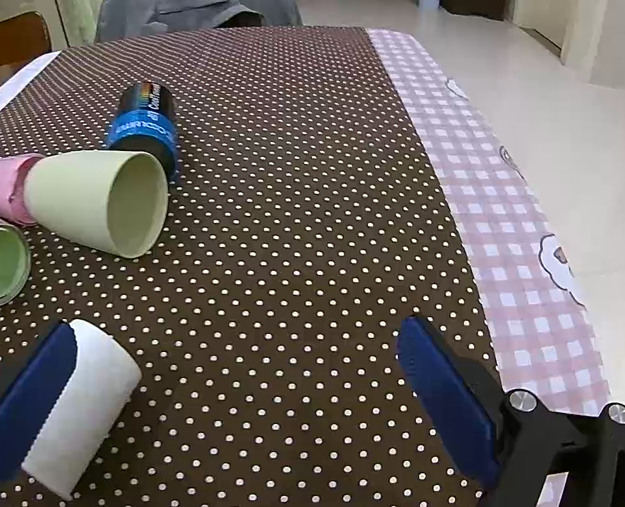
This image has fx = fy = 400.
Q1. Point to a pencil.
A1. Not in the image

Q2. Depth estimate for the spot at pixel column 532, row 4, please. Say it as you would aloud.
A2. Two hundred ninety-one centimetres

Q3. Could you estimate how far the dotted counter at column 300, row 261 is from the camera? Say it as you would aloud.
A3. Twenty-nine centimetres

